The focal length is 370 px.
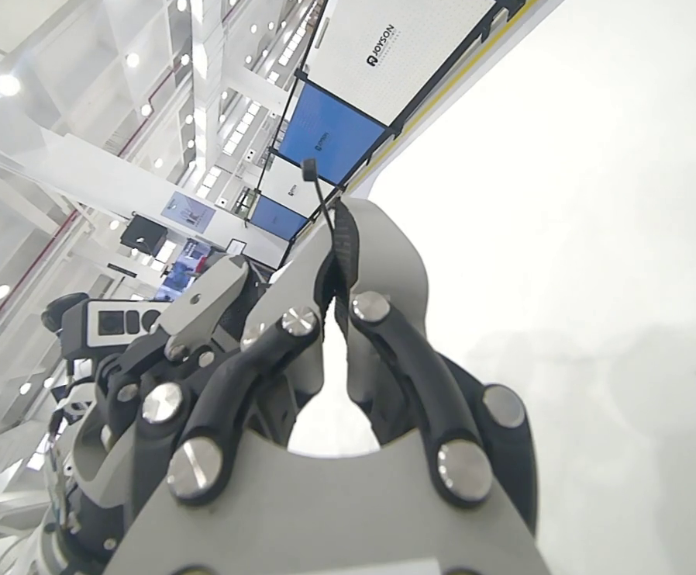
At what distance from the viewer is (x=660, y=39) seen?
0.665ft

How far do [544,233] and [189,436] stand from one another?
248 mm

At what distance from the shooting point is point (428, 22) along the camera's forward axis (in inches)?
79.03

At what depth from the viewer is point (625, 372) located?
168mm

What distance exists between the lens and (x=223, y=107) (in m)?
5.80

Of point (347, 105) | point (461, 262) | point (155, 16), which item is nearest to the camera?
point (461, 262)

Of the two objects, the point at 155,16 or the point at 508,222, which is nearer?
the point at 508,222

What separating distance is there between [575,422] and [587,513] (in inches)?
1.38

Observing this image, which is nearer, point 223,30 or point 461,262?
point 461,262

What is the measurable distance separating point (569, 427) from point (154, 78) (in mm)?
6629

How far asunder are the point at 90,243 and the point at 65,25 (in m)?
3.27

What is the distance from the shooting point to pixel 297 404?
0.10 meters

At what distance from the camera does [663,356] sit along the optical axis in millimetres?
156

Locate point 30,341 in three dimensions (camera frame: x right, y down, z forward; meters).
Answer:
(-4.871, 0.780, 5.458)

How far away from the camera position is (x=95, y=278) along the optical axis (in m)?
5.93

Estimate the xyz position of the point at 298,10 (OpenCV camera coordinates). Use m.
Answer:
(-0.844, -4.951, 5.453)

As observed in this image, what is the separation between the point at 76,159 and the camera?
3715mm

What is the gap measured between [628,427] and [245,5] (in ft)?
23.71

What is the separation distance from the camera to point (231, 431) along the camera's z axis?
0.07 m

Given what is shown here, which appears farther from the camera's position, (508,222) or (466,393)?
(508,222)

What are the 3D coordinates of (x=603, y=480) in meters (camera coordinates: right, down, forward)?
(0.107, 0.078, 0.163)

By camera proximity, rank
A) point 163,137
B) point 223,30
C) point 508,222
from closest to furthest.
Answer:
point 508,222, point 223,30, point 163,137

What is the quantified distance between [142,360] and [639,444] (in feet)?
0.71
